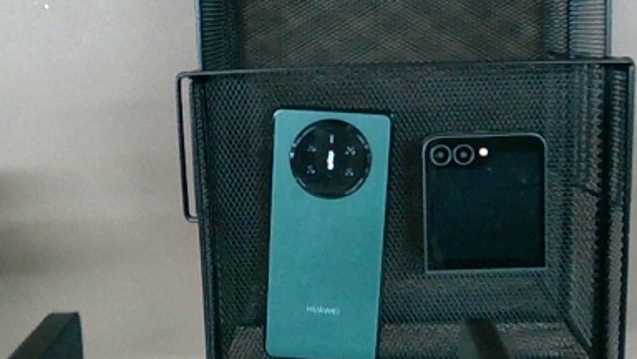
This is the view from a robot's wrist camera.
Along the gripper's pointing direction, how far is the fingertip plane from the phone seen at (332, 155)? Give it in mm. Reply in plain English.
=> Along the gripper's pointing direction, the phone seen at (332, 155) lies ahead of the fingertips by 215 mm.
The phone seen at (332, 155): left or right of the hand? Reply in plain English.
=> With the gripper as reference, the phone seen at (332, 155) sits to the right.
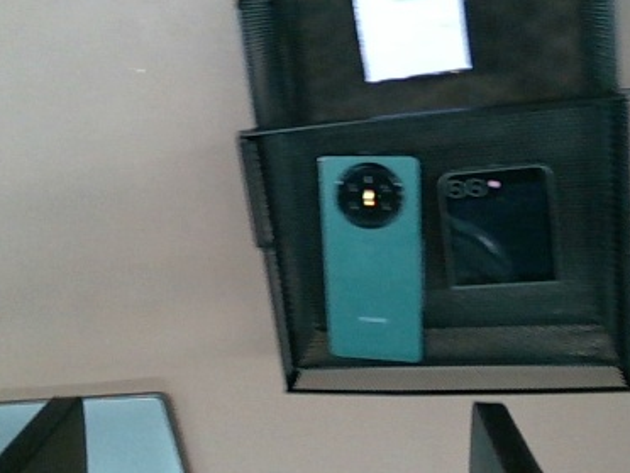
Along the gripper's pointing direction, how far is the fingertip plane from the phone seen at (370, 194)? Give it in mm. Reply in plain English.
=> Along the gripper's pointing direction, the phone seen at (370, 194) lies ahead of the fingertips by 294 mm.
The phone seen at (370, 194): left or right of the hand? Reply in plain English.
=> With the gripper as reference, the phone seen at (370, 194) sits to the right.
